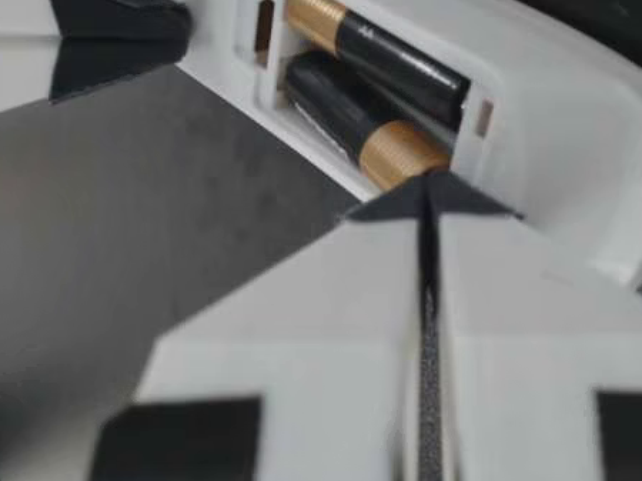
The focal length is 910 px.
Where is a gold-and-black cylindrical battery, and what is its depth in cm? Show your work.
Location: (354, 114)
Opposite edges: (340, 146), (383, 97)
Span in the image = √((383 - 340)² + (146 - 97)²) = 65 px
True span ≈ 1.3 cm
Depth = focal length × true span / span in the image = 910 × 1.3 / 65 = 18.2 cm
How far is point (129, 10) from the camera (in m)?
0.19
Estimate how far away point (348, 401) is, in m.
0.06
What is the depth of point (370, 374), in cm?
6.6
